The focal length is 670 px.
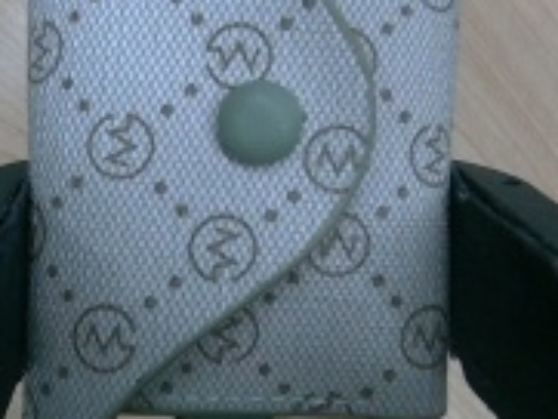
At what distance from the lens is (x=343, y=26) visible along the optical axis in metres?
0.084

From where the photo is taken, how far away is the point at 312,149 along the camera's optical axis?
0.279 feet

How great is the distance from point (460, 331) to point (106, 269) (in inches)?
1.87

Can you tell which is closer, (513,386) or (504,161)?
(513,386)

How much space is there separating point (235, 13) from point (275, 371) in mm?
46

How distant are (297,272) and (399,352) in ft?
0.055

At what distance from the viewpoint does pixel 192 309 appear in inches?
3.33

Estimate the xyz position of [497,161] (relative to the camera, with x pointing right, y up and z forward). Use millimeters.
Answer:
(78, 18, 256)

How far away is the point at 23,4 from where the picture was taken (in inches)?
8.24

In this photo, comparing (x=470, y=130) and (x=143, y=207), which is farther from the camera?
(x=470, y=130)

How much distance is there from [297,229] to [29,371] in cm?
4.0

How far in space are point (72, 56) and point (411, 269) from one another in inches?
2.01

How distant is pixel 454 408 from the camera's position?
0.247 m

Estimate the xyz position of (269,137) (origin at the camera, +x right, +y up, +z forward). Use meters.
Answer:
(-0.001, 0.009, 0.083)

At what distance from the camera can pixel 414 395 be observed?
0.092m

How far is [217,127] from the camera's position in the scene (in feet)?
0.272

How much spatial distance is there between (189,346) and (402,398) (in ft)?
0.093

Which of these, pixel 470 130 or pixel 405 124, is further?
pixel 470 130

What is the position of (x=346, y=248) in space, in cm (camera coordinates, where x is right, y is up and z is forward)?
(0.8, -0.5, 8.8)

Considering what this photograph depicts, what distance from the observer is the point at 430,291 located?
9.2cm

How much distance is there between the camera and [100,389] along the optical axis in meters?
0.085
